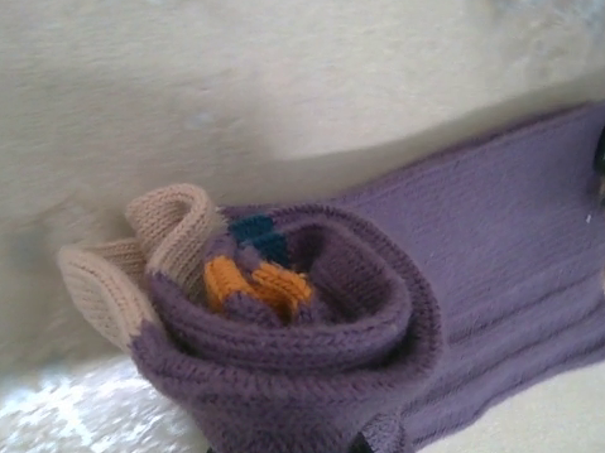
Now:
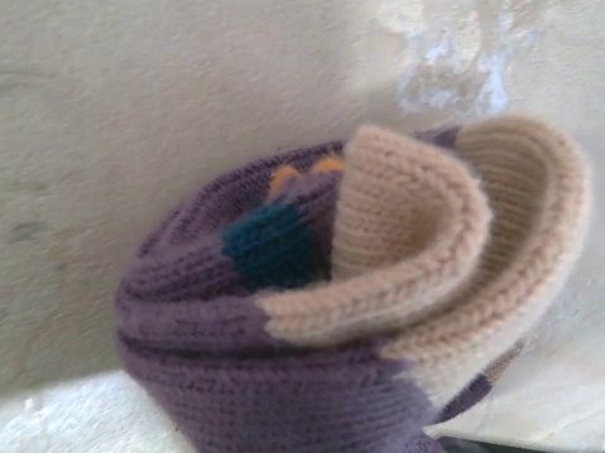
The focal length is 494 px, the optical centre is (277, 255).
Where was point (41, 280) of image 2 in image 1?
[204, 162]
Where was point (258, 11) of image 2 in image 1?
out of view
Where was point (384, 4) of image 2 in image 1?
out of view
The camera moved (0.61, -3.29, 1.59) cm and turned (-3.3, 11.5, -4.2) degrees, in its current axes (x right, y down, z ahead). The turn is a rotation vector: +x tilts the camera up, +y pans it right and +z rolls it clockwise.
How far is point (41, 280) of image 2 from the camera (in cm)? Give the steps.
Same point in image 1: (204, 162)
Lens distortion: small
With the camera's turn undone = (204, 162) rotated by (3.3, -11.5, 4.2) degrees = (105, 117)
Shift in y = 117 − 280 = -163 px
Pixels from centre = 117 − 255 = -138 px
Depth = (focal length × move down − pixels from centre × move ahead) / shift = (494 × (-3.29) − (-138) × 1.59) / (-163) = (-1625.26 − (-219.42)) / (-163) = -1405.84 / (-163) = 8.6 cm
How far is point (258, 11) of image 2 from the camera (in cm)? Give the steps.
Same point in image 1: out of view, so can't triangulate
Depth ≈ 8.9 cm
